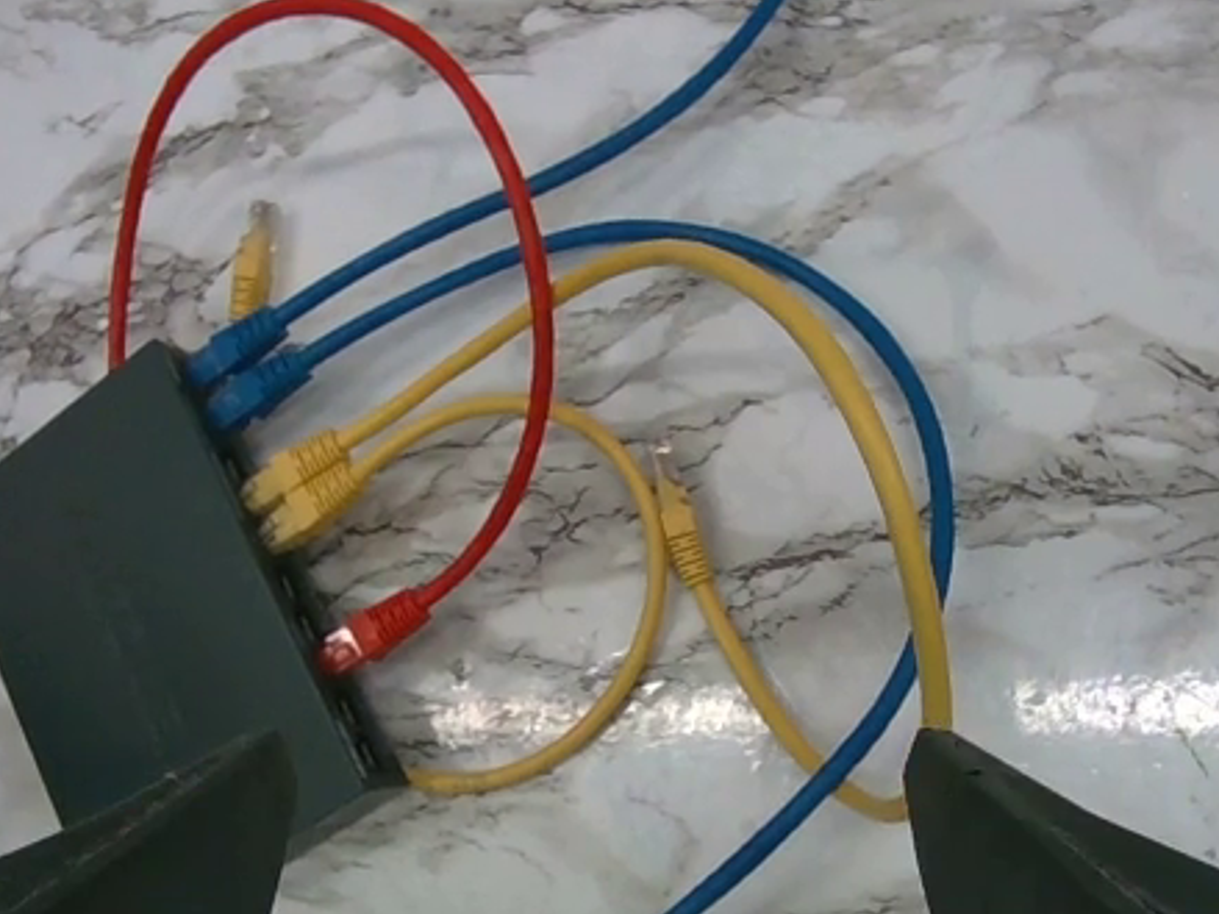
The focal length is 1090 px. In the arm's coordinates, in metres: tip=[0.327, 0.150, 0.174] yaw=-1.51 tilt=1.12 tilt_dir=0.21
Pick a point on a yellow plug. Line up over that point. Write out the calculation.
Yellow plug: pixel (681, 537)
Going straight down, the gripper lands at: (784, 808)
Gap right in the picture ≈ -0.023 m
Gap up in the picture ≈ 0.074 m
Picture right, in the arm's axes = (cos(yaw), sin(yaw)) = (cos(-1.51), sin(-1.51)) = (0.061, -0.998)
Picture up, in the arm's axes = (-sin(yaw), cos(yaw)) = (0.998, 0.061)
Move = gap right × picture right + gap up × picture up = -0.023 × (0.061, -0.998) + 0.074 × (0.998, 0.061) = (0.072, 0.027) m
Goal = tip + move = (0.327, 0.150) + (0.072, 0.027) = (0.399, 0.177) m
Distance to move = √(0.072² + 0.027²) = 0.077 m
Already lined up (within 0.02 m)? 0.077 ≥ 0.02, so no
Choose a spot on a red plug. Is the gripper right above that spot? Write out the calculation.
Red plug: pixel (392, 620)
Going straight down, the gripper lands at: (784, 808)
Gap right in the picture ≈ -0.105 m
Gap up in the picture ≈ 0.053 m
Picture right, in the arm's axes = (cos(yaw), sin(yaw)) = (cos(-1.51), sin(-1.51)) = (0.061, -0.998)
Picture up, in the arm's axes = (-sin(yaw), cos(yaw)) = (0.998, 0.061)
Move = gap right × picture right + gap up × picture up = -0.105 × (0.061, -0.998) + 0.053 × (0.998, 0.061) = (0.046, 0.108) m
Goal = tip + move = (0.327, 0.150) + (0.046, 0.108) = (0.373, 0.258) m
Distance to move = √(0.046² + 0.108²) = 0.117 m
Lined up (within 0.02 m)? 0.117 ≥ 0.02, so no
